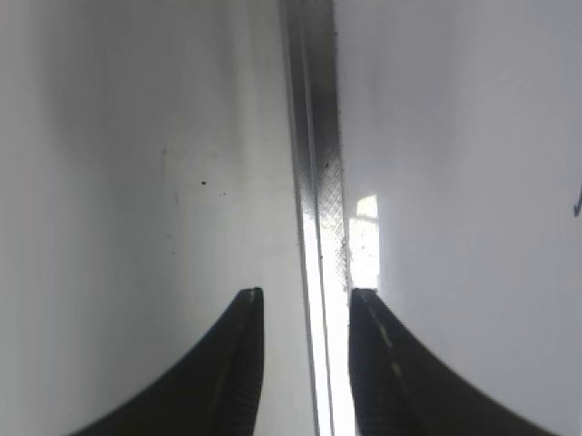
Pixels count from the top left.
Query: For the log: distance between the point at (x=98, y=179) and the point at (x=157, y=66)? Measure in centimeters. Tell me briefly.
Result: ~5.1 cm
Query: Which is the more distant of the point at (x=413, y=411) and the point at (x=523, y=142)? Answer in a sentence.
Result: The point at (x=523, y=142) sits farther back.
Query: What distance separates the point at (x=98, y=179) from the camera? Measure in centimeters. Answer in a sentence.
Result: Its depth is about 17.9 cm.
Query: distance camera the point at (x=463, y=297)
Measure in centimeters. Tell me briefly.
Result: 19.2 cm, roughly.
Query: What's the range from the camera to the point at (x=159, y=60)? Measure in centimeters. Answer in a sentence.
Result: I'd say 16.8 cm.
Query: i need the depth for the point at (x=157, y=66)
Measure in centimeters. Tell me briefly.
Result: Somewhere near 16.9 cm.
